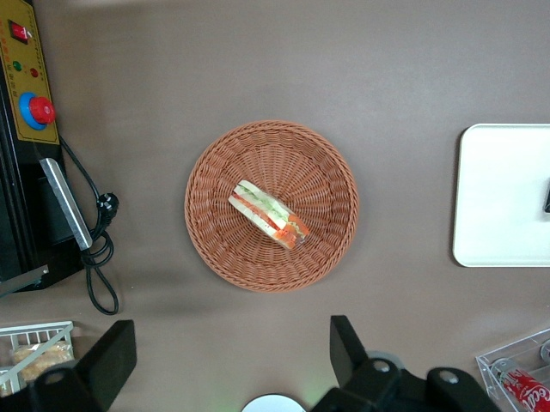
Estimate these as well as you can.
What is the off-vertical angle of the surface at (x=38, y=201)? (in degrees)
about 1°
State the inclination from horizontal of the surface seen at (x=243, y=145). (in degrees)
about 54°
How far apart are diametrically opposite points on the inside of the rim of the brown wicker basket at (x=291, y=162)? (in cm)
about 27 cm
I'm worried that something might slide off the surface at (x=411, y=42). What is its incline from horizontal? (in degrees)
about 0°
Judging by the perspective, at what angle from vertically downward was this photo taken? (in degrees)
about 6°
